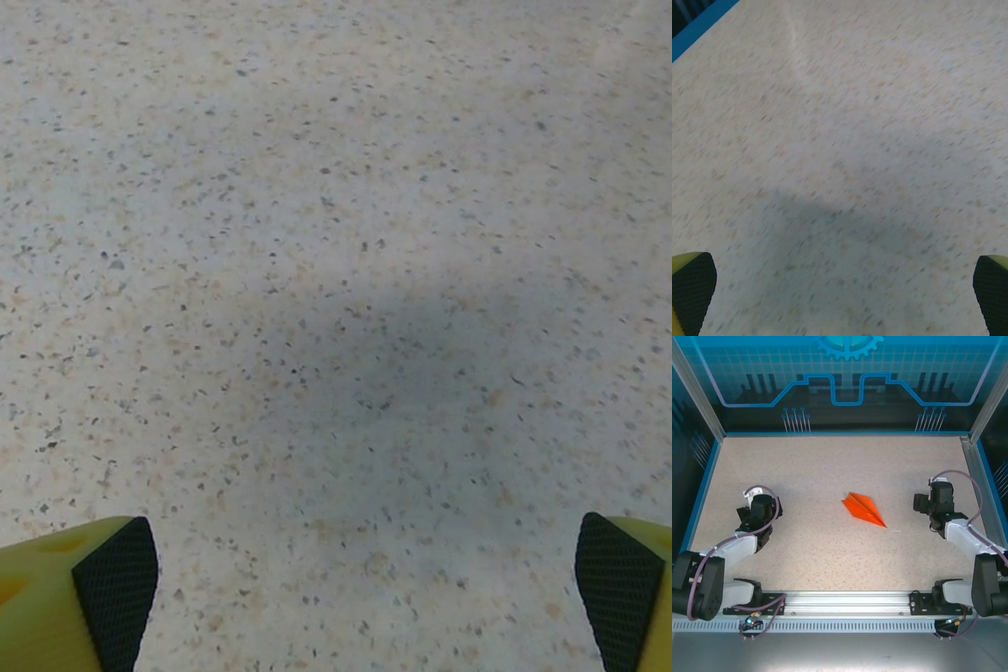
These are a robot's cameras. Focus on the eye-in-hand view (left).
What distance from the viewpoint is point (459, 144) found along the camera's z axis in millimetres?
237

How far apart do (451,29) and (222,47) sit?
0.362 feet

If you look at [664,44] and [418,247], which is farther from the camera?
[664,44]

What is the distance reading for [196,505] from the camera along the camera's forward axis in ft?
0.582

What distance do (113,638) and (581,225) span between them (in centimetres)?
21.4

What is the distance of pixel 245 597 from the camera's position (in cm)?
16.7

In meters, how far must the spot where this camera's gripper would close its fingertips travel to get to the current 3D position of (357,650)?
0.090

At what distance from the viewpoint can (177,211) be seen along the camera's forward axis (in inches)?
8.70

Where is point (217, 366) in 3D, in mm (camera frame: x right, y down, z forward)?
(-42, 11, 196)

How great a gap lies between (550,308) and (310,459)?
0.352ft

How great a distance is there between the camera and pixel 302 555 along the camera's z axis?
17.2cm

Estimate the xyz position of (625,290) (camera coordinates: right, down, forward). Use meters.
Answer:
(0.114, -0.018, 0.210)

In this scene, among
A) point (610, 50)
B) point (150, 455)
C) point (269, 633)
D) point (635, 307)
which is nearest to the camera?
point (269, 633)

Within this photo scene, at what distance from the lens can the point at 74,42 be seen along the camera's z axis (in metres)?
0.256

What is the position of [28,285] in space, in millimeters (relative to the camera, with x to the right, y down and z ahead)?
(-114, -19, 208)

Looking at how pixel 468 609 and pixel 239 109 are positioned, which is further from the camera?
pixel 239 109

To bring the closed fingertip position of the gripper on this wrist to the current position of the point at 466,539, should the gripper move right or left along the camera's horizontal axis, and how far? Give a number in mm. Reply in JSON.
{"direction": "right", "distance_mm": 37}

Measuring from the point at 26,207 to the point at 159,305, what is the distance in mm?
72

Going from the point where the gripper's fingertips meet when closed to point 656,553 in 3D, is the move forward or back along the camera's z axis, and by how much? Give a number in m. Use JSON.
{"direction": "back", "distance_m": 0.021}

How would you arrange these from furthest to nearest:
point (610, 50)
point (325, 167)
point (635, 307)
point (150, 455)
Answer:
1. point (610, 50)
2. point (325, 167)
3. point (635, 307)
4. point (150, 455)

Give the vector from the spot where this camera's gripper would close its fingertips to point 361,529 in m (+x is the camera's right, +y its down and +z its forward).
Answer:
(0.003, 0.027, 0.082)

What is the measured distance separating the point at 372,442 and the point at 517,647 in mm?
76

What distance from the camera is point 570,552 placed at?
0.566ft

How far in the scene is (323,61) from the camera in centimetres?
25.5

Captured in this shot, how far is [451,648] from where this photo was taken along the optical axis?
6.37 inches

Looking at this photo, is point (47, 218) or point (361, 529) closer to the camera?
point (361, 529)

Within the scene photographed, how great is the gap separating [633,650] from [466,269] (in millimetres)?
155
